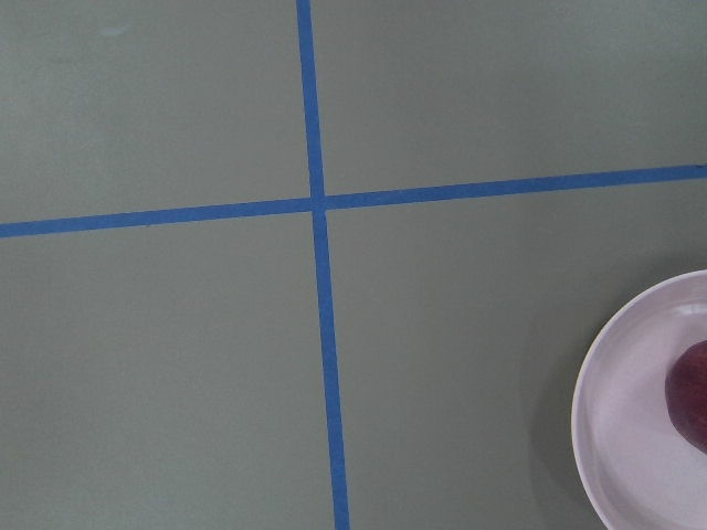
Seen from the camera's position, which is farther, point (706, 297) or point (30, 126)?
point (30, 126)

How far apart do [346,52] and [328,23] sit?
25 millimetres

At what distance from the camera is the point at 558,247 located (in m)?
0.355

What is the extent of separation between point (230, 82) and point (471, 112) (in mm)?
174

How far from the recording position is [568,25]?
0.364 meters

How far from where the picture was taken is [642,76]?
0.360 meters

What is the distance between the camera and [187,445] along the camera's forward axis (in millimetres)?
355

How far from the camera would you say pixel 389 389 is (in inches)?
13.89

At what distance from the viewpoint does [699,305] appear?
1.110ft

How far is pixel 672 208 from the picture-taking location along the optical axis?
13.92 inches

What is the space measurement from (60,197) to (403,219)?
247 millimetres

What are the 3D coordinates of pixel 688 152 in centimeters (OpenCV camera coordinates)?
(23.3, -8.0, 35.5)

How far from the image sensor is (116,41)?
375 mm

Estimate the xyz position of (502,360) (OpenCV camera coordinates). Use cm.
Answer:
(10.2, 6.4, 35.1)

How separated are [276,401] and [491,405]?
0.147 m

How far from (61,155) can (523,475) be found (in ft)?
1.297

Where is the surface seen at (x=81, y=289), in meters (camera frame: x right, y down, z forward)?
(-0.194, 0.016, 0.364)

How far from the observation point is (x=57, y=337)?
1.190 ft

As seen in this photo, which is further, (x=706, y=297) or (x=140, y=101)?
(x=140, y=101)

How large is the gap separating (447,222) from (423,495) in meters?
0.187
